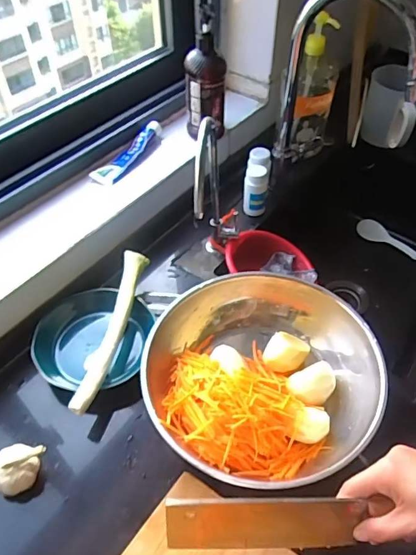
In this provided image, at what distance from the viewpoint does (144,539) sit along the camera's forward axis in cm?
48.3

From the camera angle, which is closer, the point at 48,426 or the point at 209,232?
the point at 48,426

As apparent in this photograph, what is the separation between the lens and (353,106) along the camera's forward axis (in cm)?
125.8

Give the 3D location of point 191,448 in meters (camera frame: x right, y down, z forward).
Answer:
(-0.019, 0.205, 0.528)

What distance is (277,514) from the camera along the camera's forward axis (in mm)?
384

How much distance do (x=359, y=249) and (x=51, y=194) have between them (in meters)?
0.712

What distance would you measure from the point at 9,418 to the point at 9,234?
0.884ft

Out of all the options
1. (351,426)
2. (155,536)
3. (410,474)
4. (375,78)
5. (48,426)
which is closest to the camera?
(410,474)

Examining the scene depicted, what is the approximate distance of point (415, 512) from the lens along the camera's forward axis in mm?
345

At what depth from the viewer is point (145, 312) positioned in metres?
0.704

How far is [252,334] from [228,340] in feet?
0.126

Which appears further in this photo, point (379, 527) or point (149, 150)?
point (149, 150)

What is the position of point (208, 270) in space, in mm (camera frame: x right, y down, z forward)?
(3, -11, 781)

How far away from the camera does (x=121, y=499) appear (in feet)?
1.781

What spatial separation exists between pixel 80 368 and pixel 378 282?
726 millimetres

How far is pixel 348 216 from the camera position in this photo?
1.119 m

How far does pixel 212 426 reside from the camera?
1.721ft

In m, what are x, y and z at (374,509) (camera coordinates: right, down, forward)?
(0.146, 0.204, 0.372)

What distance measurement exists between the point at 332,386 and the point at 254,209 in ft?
1.282

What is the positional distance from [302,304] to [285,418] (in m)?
0.202

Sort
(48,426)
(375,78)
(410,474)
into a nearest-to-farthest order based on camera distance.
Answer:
(410,474)
(48,426)
(375,78)

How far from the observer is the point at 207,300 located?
0.671 metres

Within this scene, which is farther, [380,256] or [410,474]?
[380,256]
